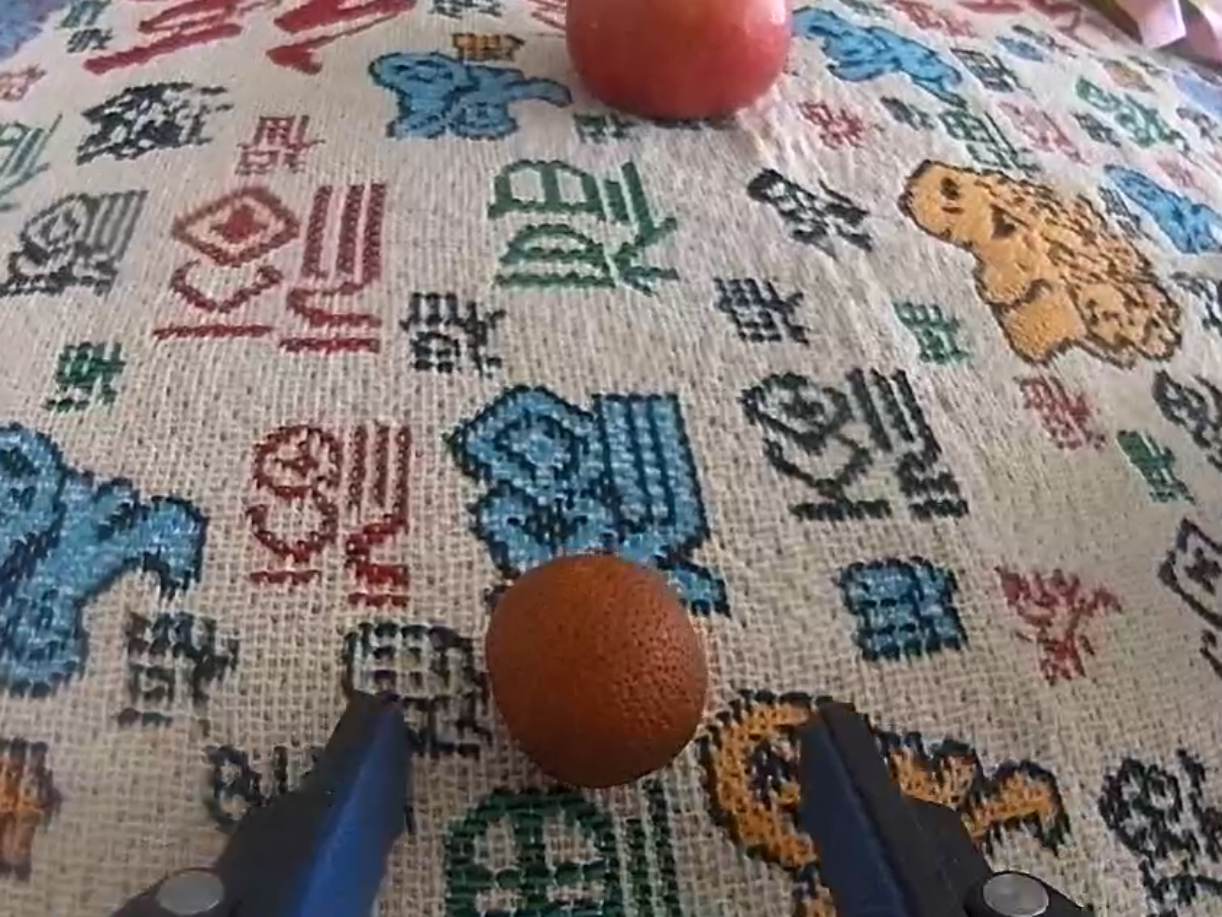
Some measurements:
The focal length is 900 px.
What's smaller in real life, the small orange near (597,671) or the red apple? -> The small orange.
From the camera's point of view, does the small orange near (597,671) need to move closer or farther to get to the red apple? -> Farther.
In the camera image, is the red apple up or down from the small orange near (597,671)? -> Up.
